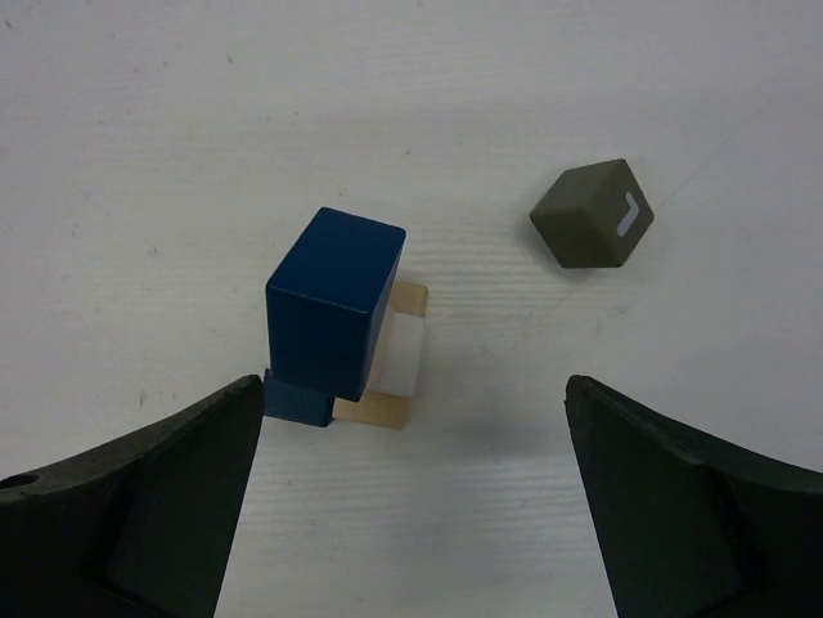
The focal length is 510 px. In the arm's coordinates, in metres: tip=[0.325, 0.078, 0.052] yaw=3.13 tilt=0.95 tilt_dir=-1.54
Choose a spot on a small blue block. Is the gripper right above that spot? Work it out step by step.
Small blue block: pixel (289, 402)
Where the gripper would land: (427, 371)
Gap right in the picture ≈ -0.055 m
Gap up in the picture ≈ -0.012 m
Picture right, in the arm's axes = (cos(yaw), sin(yaw)) = (cos(3.13), sin(3.13)) = (-1.000, 0.012)
Picture up, in the arm's axes = (-sin(yaw), cos(yaw)) = (-0.012, -1.000)
Move = gap right × picture right + gap up × picture up = -0.055 × (-1.000, 0.012) + (-0.012) × (-0.012, -1.000) = (0.055, 0.011) m
Target = tip + move = (0.325, 0.078) + (0.055, 0.011) = (0.380, 0.089) m
Distance to move = √(0.055² + 0.011²) = 0.056 m
Lined up (within 0.02 m)? 0.056 ≥ 0.02, so no
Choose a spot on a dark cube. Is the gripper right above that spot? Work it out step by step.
Dark cube: pixel (593, 218)
Where the gripper would land: (427, 371)
Gap right in the picture ≈ 0.061 m
Gap up in the picture ≈ 0.056 m
Picture right, in the arm's axes = (cos(yaw), sin(yaw)) = (cos(3.13), sin(3.13)) = (-1.000, 0.012)
Picture up, in the arm's axes = (-sin(yaw), cos(yaw)) = (-0.012, -1.000)
Move = gap right × picture right + gap up × picture up = 0.061 × (-1.000, 0.012) + 0.056 × (-0.012, -1.000) = (-0.062, -0.055) m
Target = tip + move = (0.325, 0.078) + (-0.062, -0.055) = (0.263, 0.023) m
Distance to move = √((-0.062)² + (-0.055)²) = 0.083 m
Lined up (within 0.02 m)? 0.083 ≥ 0.02, so no
